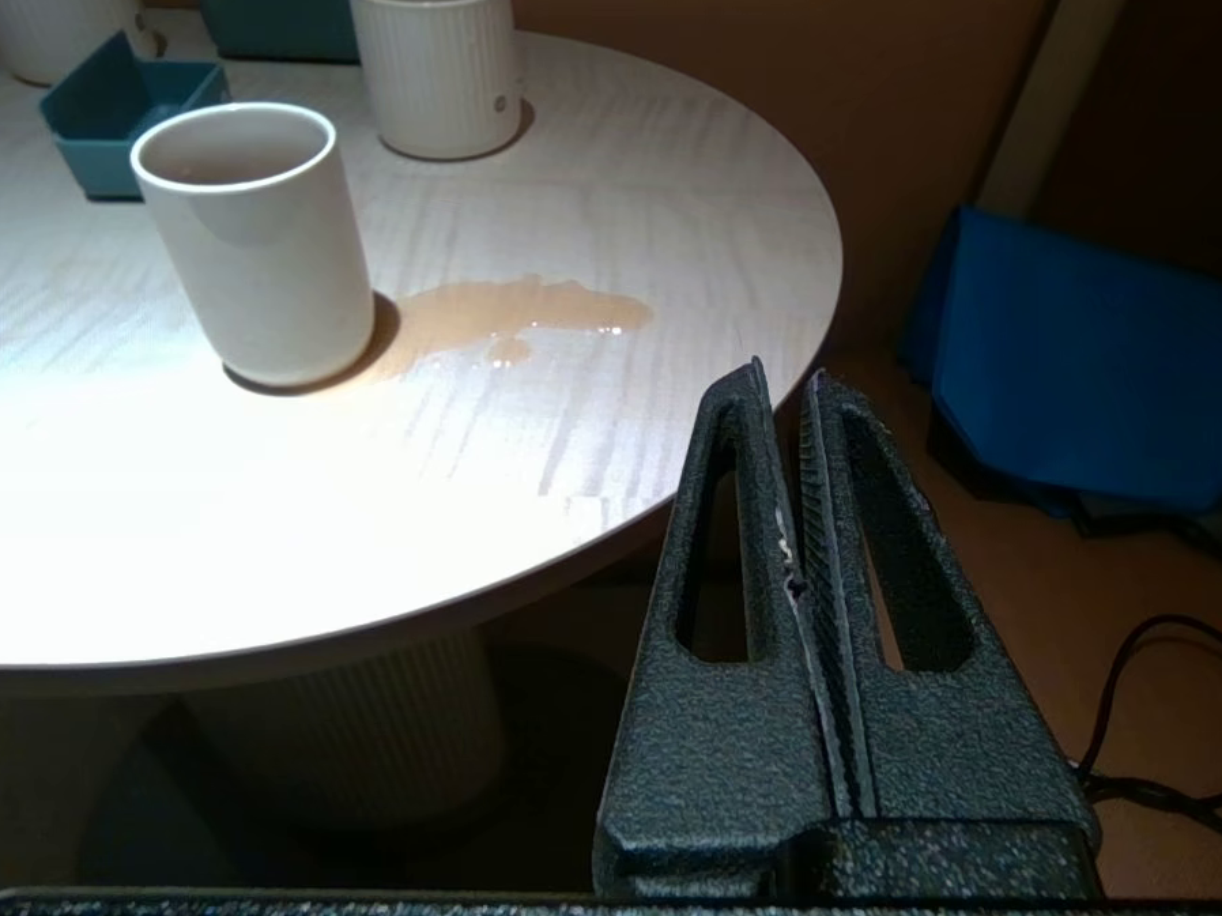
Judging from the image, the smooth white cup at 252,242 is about 11.6 cm long.
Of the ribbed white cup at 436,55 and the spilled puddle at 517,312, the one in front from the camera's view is the spilled puddle.
